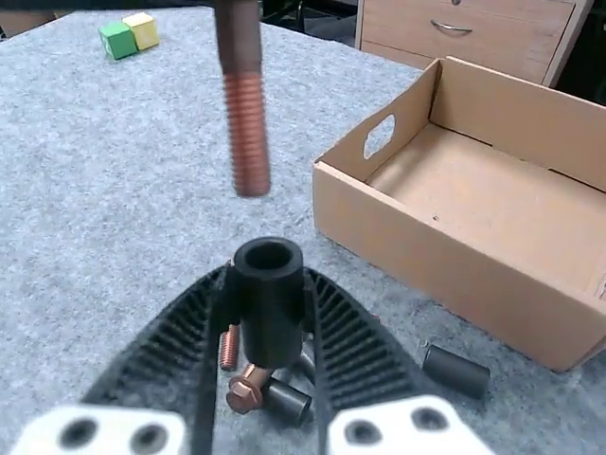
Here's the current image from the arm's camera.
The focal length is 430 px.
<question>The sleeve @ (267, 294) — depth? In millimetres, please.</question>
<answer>I'd estimate 122 millimetres.</answer>
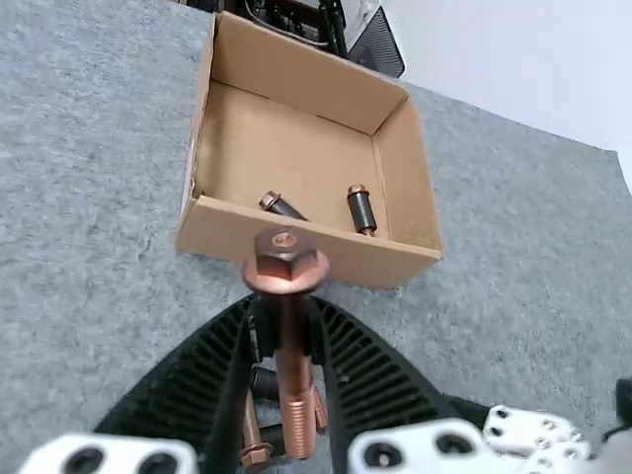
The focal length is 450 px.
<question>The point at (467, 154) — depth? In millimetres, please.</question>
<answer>I'd estimate 528 millimetres.</answer>
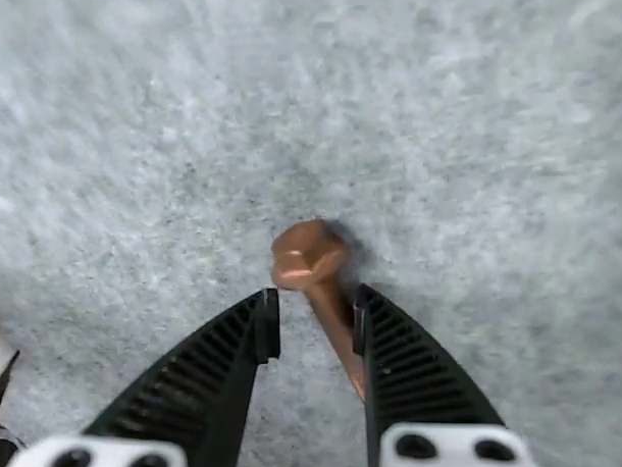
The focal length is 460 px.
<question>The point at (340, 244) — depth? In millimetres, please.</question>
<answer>I'd estimate 118 millimetres.</answer>
